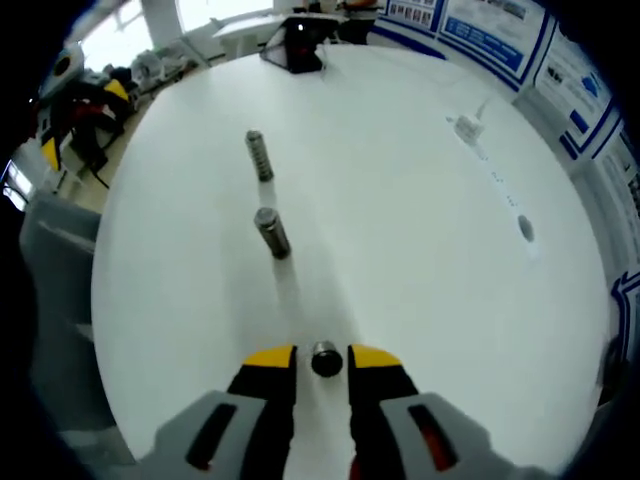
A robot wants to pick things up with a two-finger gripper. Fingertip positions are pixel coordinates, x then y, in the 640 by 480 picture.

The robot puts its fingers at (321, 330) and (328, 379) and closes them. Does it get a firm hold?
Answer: Yes

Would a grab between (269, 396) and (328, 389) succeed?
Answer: No

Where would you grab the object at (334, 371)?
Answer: [[294, 359], [355, 349]]

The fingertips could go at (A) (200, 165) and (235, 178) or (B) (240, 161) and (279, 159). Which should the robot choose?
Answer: B

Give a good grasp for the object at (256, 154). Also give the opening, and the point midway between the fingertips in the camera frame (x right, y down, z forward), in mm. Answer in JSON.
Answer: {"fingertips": [[236, 162], [284, 156]], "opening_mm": 46, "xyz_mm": [-57, -80, 171]}

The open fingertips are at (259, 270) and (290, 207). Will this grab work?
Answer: Yes

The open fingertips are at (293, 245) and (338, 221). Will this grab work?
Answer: No

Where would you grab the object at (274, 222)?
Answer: [[252, 249], [298, 226]]

